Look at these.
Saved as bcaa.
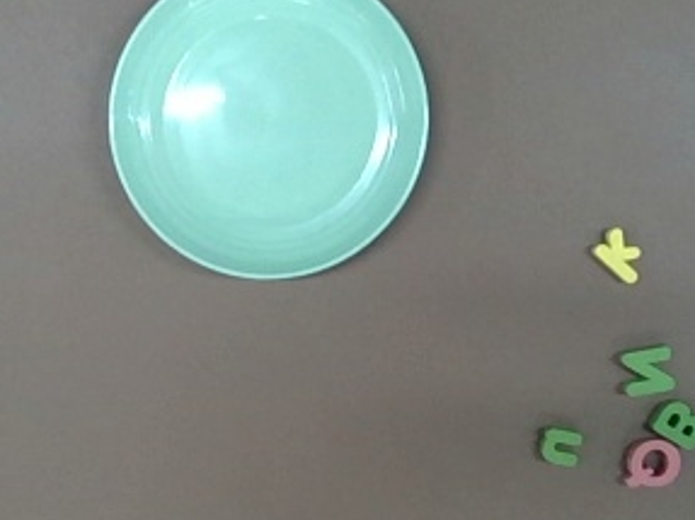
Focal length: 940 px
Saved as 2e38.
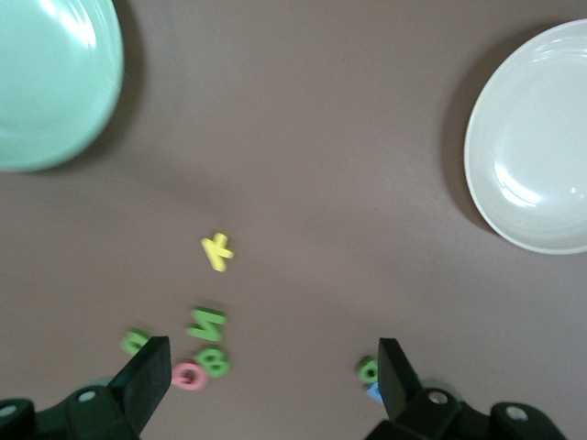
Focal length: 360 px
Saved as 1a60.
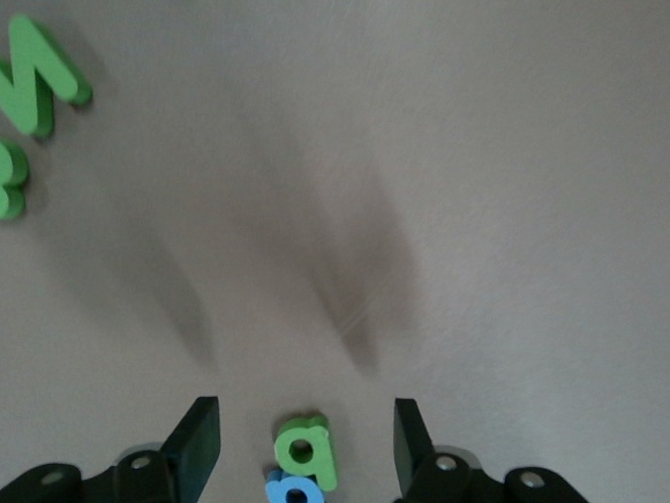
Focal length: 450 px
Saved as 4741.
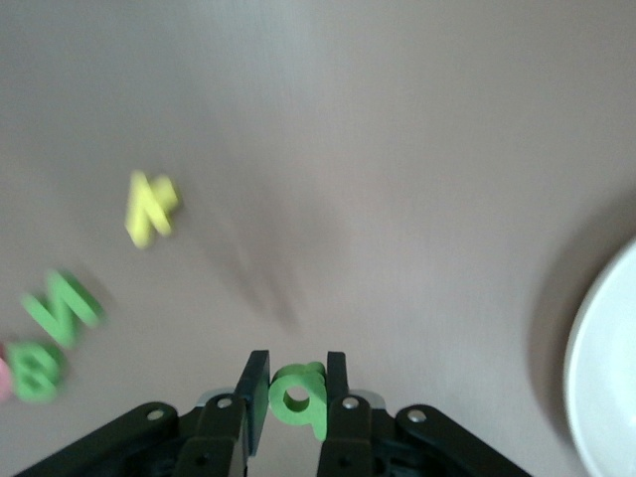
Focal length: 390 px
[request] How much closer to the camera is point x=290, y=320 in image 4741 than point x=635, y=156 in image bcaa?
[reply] 0.402 metres
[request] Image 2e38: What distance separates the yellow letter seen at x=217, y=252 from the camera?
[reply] 0.337 metres
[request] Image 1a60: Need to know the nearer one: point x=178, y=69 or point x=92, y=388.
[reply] point x=178, y=69
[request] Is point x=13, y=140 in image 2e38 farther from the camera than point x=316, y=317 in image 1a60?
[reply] yes
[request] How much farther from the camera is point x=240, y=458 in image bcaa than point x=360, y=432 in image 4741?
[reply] 0.532 metres
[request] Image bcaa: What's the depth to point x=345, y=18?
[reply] 0.594 metres
